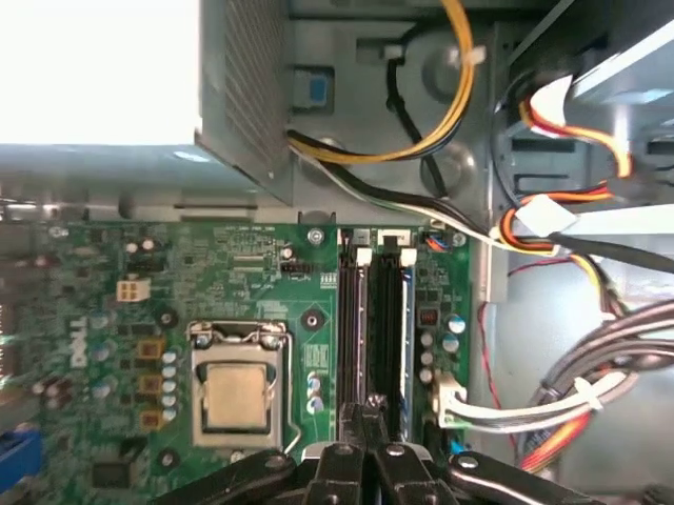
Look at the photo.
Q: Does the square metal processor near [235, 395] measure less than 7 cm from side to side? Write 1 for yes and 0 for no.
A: 1
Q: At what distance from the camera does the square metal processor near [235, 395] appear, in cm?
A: 21.2
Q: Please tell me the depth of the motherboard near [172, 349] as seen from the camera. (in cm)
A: 21.4
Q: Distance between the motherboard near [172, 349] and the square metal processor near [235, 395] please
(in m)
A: 0.040
